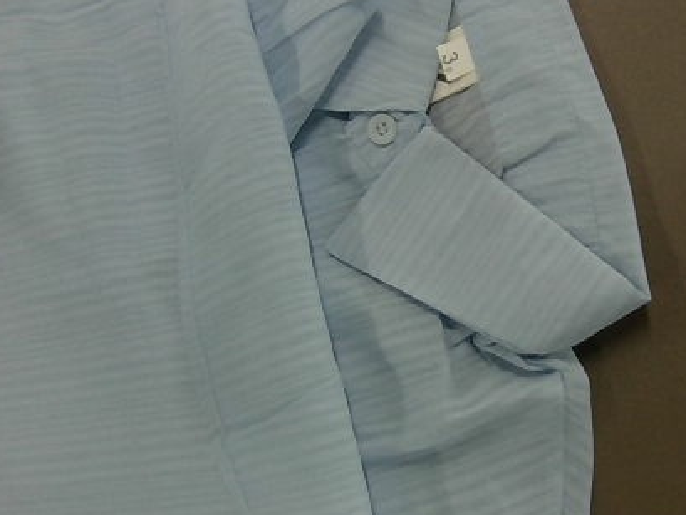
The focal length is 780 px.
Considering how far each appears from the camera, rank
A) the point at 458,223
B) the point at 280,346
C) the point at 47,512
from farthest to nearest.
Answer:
the point at 47,512, the point at 280,346, the point at 458,223

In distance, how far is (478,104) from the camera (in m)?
0.294

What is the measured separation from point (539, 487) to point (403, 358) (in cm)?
6.7

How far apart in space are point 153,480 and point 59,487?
0.154 feet

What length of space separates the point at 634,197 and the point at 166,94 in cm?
20.3

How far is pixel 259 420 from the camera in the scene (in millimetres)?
308

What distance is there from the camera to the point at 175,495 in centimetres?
31.9

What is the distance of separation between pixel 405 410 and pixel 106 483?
135 millimetres

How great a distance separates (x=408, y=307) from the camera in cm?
29.2

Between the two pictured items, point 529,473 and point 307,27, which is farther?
point 307,27

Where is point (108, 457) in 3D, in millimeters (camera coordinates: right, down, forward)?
(-98, 84, 336)

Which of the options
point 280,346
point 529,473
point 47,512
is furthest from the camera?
point 47,512

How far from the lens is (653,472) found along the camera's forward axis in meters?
0.254

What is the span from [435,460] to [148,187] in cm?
16.9

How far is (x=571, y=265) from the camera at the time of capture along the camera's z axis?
268 millimetres

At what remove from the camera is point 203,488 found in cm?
31.4

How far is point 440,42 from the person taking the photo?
30.3cm

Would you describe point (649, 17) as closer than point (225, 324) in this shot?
Yes

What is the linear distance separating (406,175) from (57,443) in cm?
19.0

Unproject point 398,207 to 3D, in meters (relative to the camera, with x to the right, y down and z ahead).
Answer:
(0.021, -0.020, 0.299)

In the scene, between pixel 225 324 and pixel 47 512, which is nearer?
pixel 225 324

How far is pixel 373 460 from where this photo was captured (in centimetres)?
29.1

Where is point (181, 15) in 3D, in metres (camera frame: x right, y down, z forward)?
(-0.071, -0.107, 0.351)
